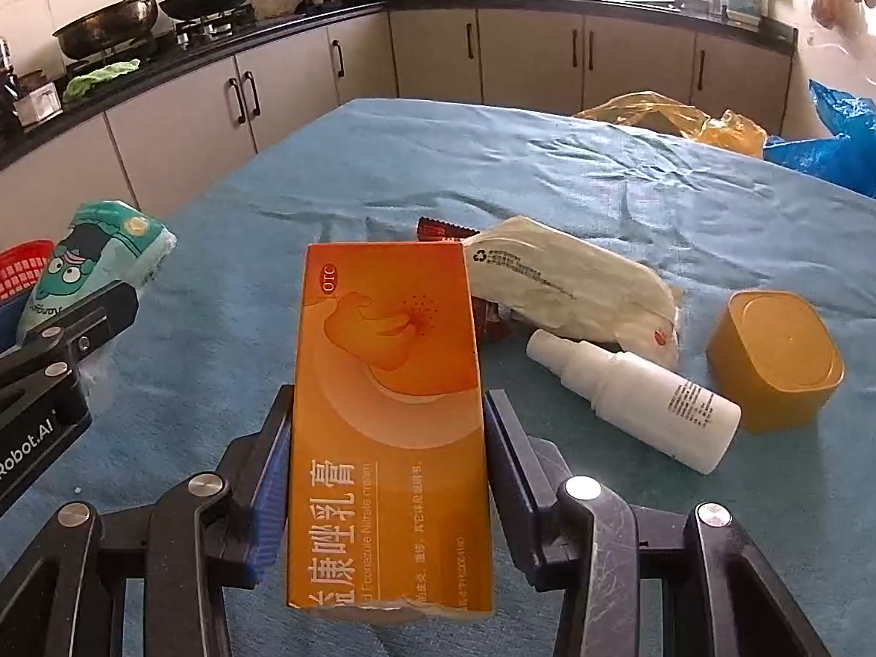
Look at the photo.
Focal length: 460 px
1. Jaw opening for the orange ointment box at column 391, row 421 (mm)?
Roughly 45 mm
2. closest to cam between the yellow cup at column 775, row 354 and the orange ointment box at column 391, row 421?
The orange ointment box
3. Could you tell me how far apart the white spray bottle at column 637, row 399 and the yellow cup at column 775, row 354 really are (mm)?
Roughly 77 mm
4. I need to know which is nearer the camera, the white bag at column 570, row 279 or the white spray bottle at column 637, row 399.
The white spray bottle
